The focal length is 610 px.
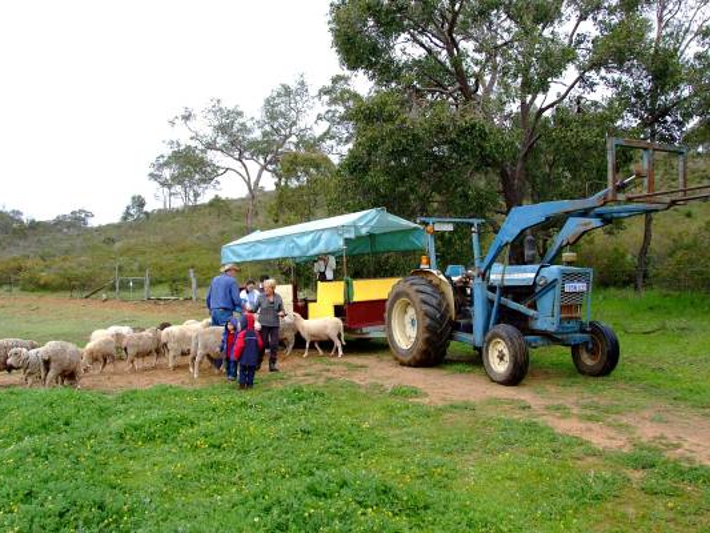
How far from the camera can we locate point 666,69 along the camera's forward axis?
47.1 ft

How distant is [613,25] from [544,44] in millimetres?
2666

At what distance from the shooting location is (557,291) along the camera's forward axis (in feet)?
27.4

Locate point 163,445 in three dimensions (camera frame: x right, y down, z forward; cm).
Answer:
(-186, 173, 585)

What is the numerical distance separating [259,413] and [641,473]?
3.83 m

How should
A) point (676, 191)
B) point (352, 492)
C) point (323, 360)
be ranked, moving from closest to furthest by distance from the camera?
1. point (352, 492)
2. point (676, 191)
3. point (323, 360)

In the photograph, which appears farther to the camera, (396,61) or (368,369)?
(396,61)

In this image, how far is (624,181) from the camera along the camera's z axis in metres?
7.15

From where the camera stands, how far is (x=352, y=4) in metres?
14.6

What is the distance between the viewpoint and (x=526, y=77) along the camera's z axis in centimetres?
1383

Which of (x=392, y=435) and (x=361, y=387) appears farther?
(x=361, y=387)

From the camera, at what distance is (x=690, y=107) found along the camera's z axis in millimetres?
15525

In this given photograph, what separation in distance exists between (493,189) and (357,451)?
1184 cm

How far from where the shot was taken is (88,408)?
7.15 metres

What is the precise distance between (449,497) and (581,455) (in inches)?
65.4

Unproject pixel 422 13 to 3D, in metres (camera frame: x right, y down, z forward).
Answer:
(1.63, -6.05, 14.63)

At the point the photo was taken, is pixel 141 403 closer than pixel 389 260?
Yes

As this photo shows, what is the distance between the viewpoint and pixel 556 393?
7.99m

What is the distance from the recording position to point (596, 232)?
25.5 m

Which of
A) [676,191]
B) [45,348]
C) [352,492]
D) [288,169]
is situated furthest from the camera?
[288,169]

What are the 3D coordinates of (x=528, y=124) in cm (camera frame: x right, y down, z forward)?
(447, -366, 1582)

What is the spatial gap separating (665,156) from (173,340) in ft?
60.9

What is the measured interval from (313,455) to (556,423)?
2.79 meters
